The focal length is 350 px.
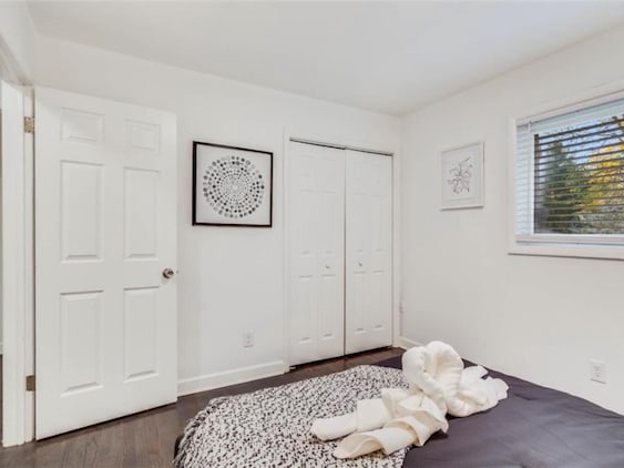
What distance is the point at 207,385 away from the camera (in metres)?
2.61

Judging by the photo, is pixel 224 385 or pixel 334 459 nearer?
pixel 334 459

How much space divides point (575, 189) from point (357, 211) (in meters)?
1.71

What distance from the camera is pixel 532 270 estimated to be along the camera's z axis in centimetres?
230

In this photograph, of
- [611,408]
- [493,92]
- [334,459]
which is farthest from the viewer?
[493,92]

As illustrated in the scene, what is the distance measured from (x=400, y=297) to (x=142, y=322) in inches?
91.2

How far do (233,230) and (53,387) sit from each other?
1422 mm

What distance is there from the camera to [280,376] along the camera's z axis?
2838 mm

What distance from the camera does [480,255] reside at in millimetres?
2667

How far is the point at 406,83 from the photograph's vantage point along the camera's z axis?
2.71 m

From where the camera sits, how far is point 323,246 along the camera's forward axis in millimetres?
3145

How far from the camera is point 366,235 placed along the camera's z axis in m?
3.35

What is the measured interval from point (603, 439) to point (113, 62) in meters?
3.15

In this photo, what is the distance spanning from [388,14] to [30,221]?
2290 millimetres

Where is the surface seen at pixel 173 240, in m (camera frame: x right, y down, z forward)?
(-0.93, 0.04, 2.39)

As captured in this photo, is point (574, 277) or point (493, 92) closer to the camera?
point (574, 277)

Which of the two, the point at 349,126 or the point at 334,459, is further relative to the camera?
the point at 349,126

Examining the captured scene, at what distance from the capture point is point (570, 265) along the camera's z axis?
82.5 inches

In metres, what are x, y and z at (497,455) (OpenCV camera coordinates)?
(0.57, 0.68, 1.05)

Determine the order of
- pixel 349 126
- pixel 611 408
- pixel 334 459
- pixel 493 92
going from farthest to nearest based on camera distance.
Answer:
pixel 349 126
pixel 493 92
pixel 611 408
pixel 334 459

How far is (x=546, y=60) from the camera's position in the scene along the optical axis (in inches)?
87.6

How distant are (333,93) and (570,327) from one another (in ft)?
7.89

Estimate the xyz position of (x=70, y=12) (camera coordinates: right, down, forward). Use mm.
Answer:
(-1298, -1192, 1934)
